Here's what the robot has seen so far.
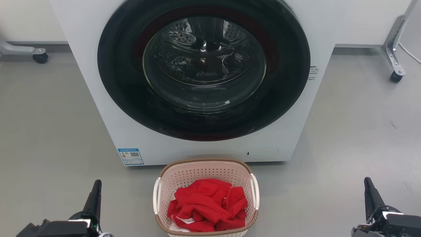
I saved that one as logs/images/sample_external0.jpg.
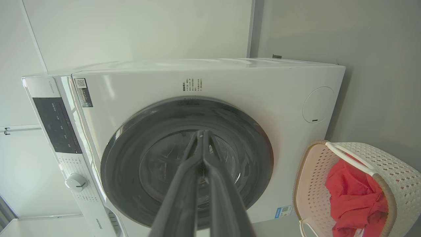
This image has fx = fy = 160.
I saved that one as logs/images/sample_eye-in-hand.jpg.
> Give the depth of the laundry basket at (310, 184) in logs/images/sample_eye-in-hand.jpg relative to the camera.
The laundry basket at (310, 184) in logs/images/sample_eye-in-hand.jpg lies at roughly 0.49 m from the camera.
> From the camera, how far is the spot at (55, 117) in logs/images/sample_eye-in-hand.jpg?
Relative to the camera, the spot at (55, 117) in logs/images/sample_eye-in-hand.jpg sits at a depth of 0.42 m.
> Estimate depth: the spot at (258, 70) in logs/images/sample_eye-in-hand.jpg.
The scene depth at the spot at (258, 70) in logs/images/sample_eye-in-hand.jpg is 0.42 m.
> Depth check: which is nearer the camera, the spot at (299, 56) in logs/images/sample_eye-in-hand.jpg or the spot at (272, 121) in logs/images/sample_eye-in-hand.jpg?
Comparing how far the spot at (299, 56) in logs/images/sample_eye-in-hand.jpg and the spot at (272, 121) in logs/images/sample_eye-in-hand.jpg are from the camera, the nearer is the spot at (272, 121) in logs/images/sample_eye-in-hand.jpg.
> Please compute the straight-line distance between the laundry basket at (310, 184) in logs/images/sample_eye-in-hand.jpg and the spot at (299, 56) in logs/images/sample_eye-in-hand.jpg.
The laundry basket at (310, 184) in logs/images/sample_eye-in-hand.jpg and the spot at (299, 56) in logs/images/sample_eye-in-hand.jpg sit about 0.51 m from each other.
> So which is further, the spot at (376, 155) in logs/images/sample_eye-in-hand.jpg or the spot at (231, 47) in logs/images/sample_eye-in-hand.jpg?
Given the spot at (376, 155) in logs/images/sample_eye-in-hand.jpg and the spot at (231, 47) in logs/images/sample_eye-in-hand.jpg, the farther one from the lens is the spot at (231, 47) in logs/images/sample_eye-in-hand.jpg.
